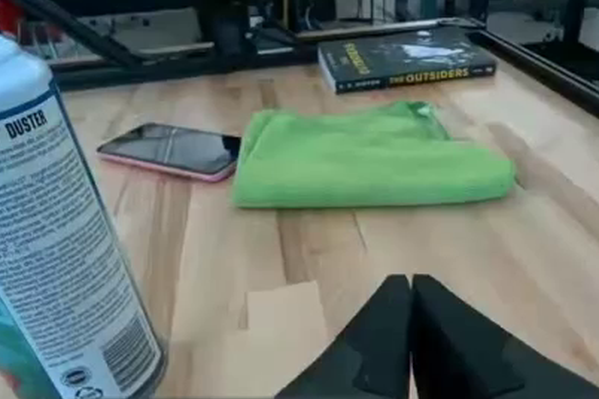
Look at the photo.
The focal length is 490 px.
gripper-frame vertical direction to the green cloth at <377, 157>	down
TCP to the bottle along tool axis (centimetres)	5.6
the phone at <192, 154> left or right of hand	left
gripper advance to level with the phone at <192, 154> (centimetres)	35.5
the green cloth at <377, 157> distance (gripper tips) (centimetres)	30.7
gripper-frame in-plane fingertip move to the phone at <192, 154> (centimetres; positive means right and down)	[-17.6, 5.0]
